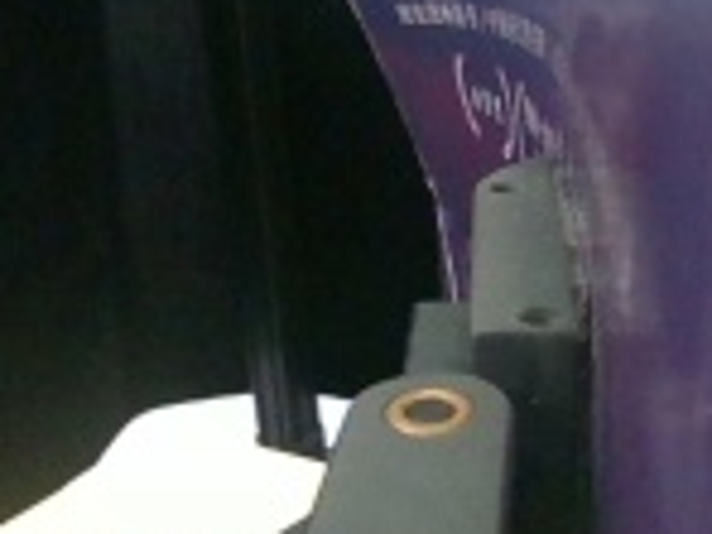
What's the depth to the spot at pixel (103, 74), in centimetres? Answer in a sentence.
The spot at pixel (103, 74) appears at a camera distance of 166.2 centimetres.
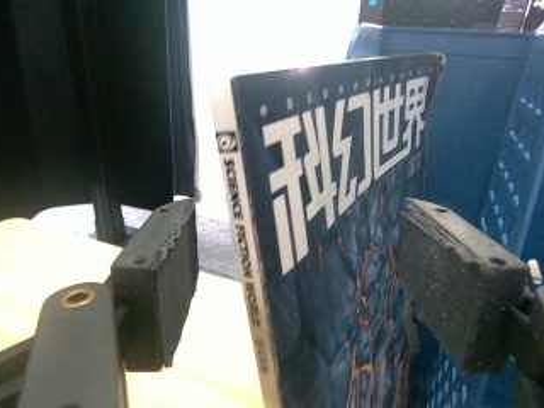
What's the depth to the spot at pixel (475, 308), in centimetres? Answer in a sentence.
The spot at pixel (475, 308) appears at a camera distance of 7.2 centimetres.
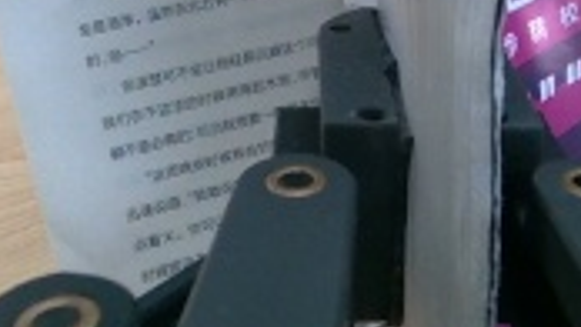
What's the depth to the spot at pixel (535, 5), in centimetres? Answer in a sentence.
The spot at pixel (535, 5) appears at a camera distance of 14.5 centimetres.
